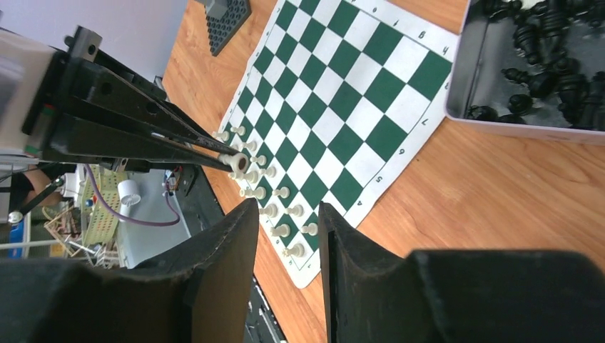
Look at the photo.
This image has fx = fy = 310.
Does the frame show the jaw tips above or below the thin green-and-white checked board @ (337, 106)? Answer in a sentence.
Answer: The jaw tips appear below the thin green-and-white checked board @ (337, 106) in the frame.
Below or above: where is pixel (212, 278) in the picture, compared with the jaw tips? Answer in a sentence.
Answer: In the picture, pixel (212, 278) is below the jaw tips.
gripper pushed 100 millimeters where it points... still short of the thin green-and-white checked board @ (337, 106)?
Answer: Yes.
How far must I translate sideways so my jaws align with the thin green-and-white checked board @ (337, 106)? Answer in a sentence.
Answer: For the fingers to line up with the thin green-and-white checked board @ (337, 106), the hand should shift 5.1 centimeters to the right.
